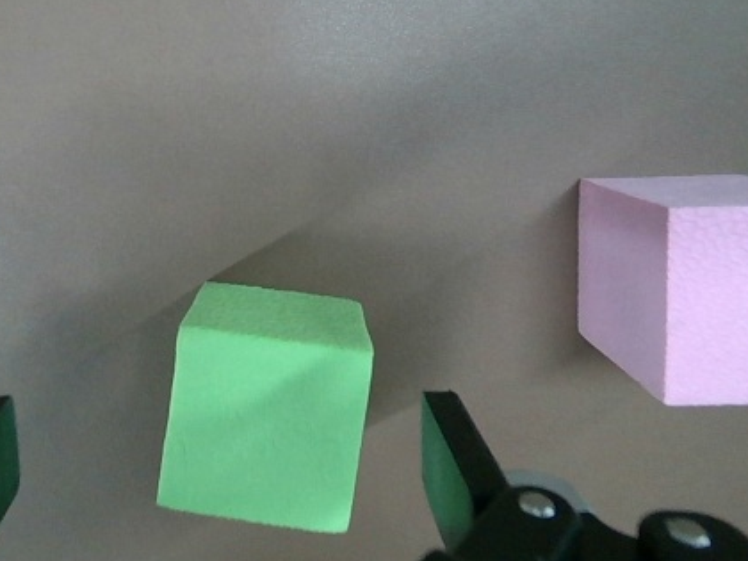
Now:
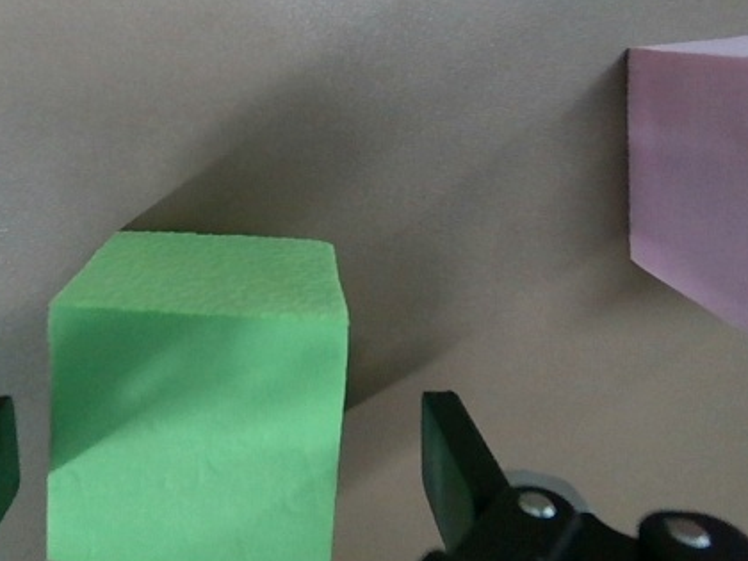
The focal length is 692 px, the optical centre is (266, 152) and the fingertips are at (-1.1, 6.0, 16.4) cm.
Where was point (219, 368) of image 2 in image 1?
[284, 380]
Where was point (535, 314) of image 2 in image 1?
[508, 366]
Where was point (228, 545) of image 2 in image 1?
[281, 502]
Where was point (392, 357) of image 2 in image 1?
[400, 390]
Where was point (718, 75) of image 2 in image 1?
[627, 207]
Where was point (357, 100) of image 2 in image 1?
[384, 201]
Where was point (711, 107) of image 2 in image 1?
[623, 228]
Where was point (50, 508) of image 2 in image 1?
[163, 466]
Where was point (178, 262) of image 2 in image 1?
[255, 307]
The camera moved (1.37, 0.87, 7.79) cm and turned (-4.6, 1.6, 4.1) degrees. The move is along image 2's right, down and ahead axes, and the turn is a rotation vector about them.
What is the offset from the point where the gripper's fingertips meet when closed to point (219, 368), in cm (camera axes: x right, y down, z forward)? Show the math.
Same point in image 1: (284, 380)
Lens distortion: small
Corrected for the turn = (284, 380) rotated by (4.6, -1.6, -4.1) degrees = (278, 319)
Disparity in x = 278 - 219 = 59 px
Pixels from centre = 278 - 266 = 12 px
Depth = (focal length * move right - pixels from centre * move ahead) / disparity = (692 * 1.37 - 12 * 7.79) / 59 = (948.04 - 93.48) / 59 = 854.56 / 59 = 14.5 cm
Right of the camera = (x - centre x) * depth / focal length = (219 - 266) * 14.5 / 692 = -1.0 cm
Down from the camera = (y - centre y) * depth / focal length = (368 - 152) * 14.5 / 692 = 4.5 cm
From the fingertips = (right, down, depth) - fingertips = (-1.0, 4.5, 14.5) - (-1.1, 6.0, 16.4) = (0.1, -1.5, -1.9) cm
Would closing now pinch that exact spot? maybe
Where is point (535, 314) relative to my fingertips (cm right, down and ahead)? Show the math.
Same point in image 1: (508, 366)
Lens distortion: small
Corrected for the turn = (508, 366) rotated by (4.6, -1.6, -4.1) degrees = (494, 288)
Disparity in x = 494 - 535 = -41 px
Pixels from centre = 494 - 266 = 228 px
Depth = (focal length * move right - pixels from centre * move ahead) / disparity = (692 * 1.37 - 228 * 7.79) / (-41) = (948.04 - 1776.12) / (-41) = -828.08 / (-41) = 20.2 cm
Right of the camera = (x - centre x) * depth / focal length = (535 - 266) * 20.2 / 692 = 7.9 cm
Down from the camera = (y - centre y) * depth / focal length = (314 - 152) * 20.2 / 692 = 4.7 cm
From the fingertips = (right, down, depth) - fingertips = (7.9, 4.7, 20.2) - (-1.1, 6.0, 16.4) = (9.0, -1.3, 3.8) cm
Would closing now pinch that exact spot? no
